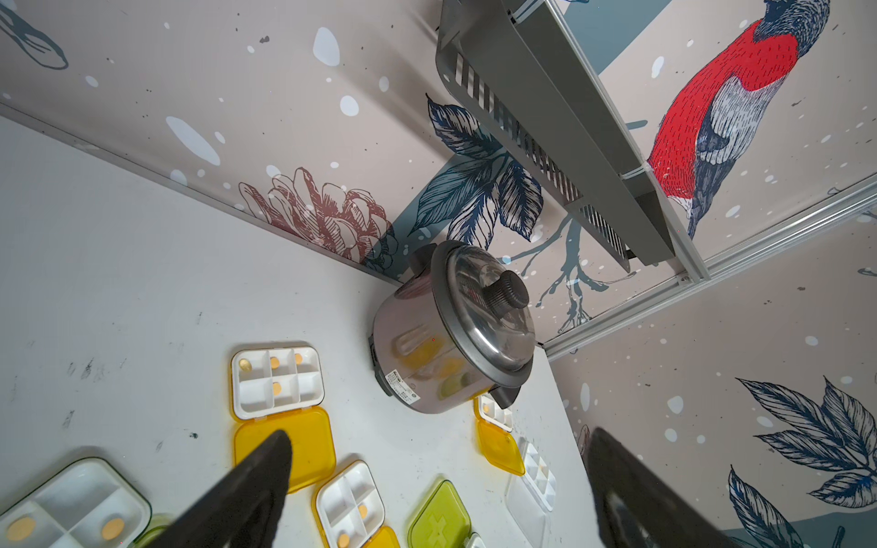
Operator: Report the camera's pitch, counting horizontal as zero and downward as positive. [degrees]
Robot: 31 degrees
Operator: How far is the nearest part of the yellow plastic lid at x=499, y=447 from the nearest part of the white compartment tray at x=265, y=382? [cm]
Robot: 29.1 centimeters
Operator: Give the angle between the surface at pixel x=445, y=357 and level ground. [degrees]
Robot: 88 degrees
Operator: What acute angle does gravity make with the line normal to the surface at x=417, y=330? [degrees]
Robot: 87 degrees
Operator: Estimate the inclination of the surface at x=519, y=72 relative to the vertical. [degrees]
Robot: 19 degrees
